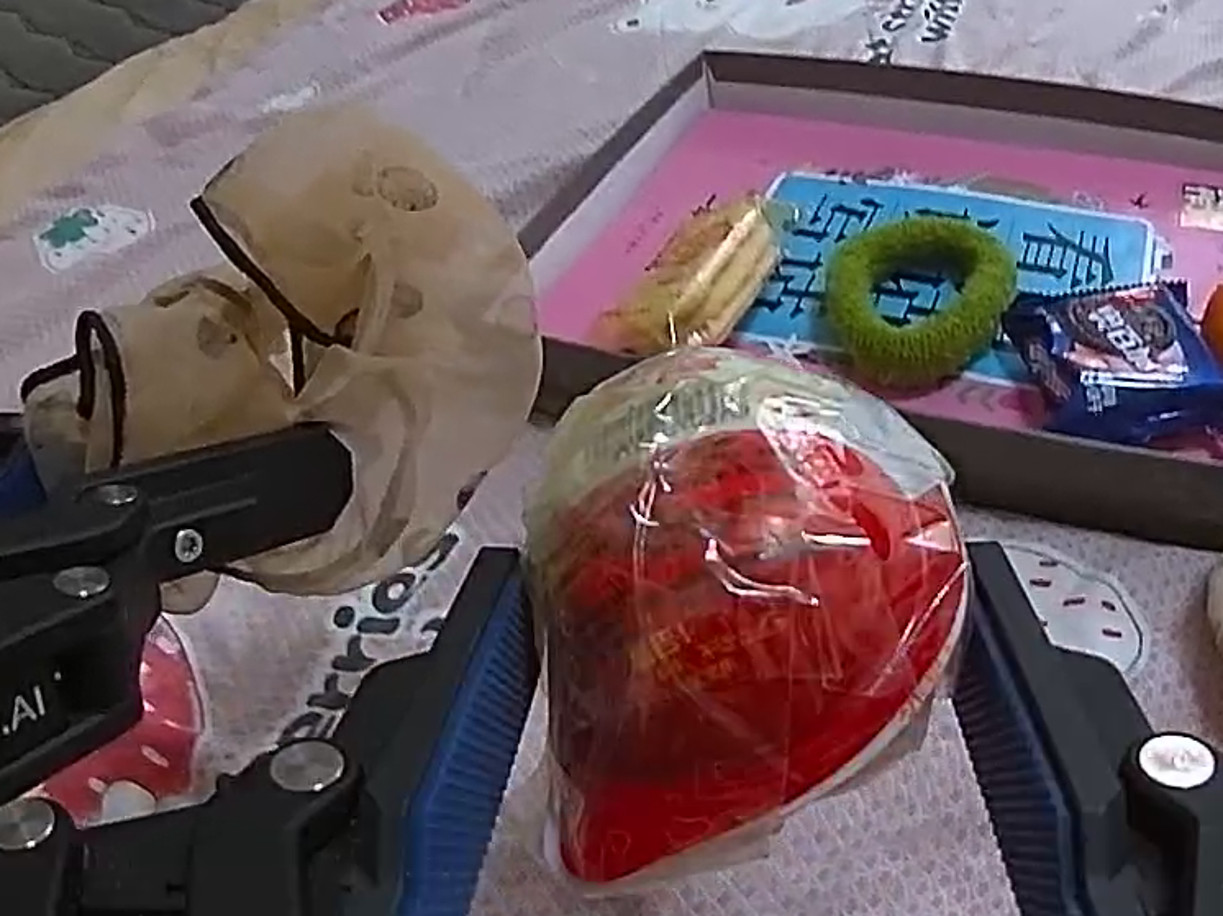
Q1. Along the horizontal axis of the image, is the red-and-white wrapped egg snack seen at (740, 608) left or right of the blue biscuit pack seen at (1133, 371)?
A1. Left

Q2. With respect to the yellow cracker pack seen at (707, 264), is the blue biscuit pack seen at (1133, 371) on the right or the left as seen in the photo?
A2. Right

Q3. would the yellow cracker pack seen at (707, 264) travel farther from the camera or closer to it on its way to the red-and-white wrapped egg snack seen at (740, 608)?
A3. Closer

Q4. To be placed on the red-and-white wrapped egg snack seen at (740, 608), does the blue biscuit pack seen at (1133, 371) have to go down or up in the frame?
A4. Down

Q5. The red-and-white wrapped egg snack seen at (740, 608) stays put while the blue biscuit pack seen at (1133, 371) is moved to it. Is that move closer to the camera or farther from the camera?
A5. Closer

